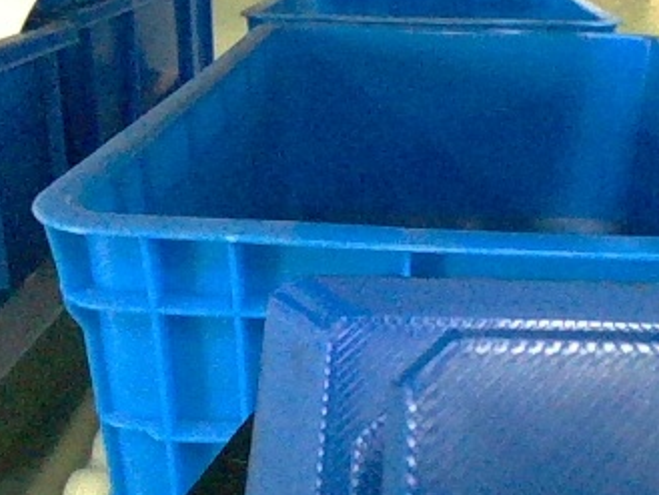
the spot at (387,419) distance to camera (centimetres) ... 6.4
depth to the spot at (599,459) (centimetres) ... 6.2
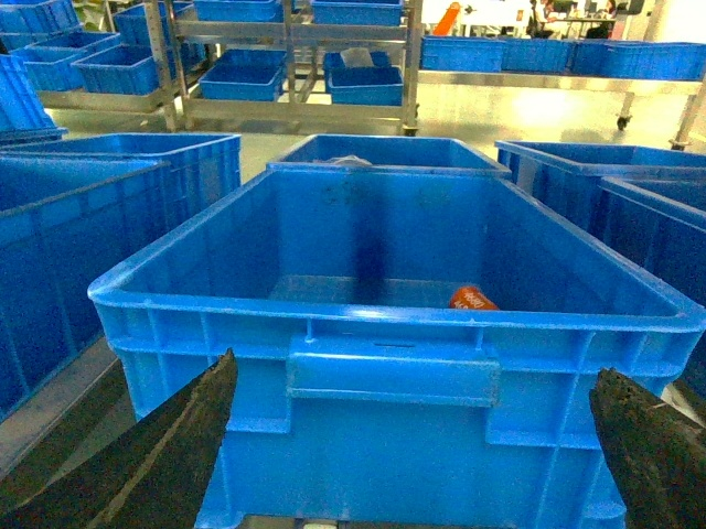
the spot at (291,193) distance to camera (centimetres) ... 61.9
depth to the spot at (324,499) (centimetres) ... 27.1
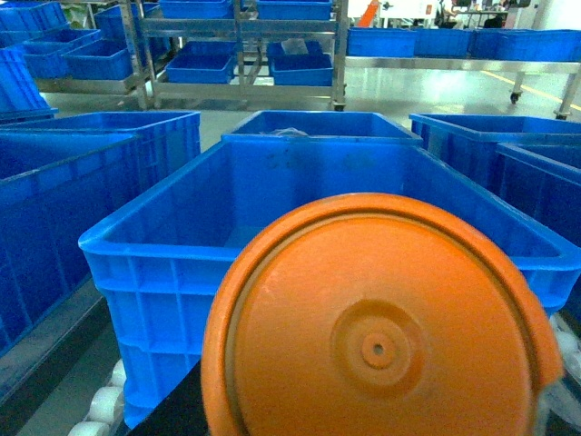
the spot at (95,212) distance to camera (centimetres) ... 51.7
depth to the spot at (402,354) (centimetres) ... 8.1
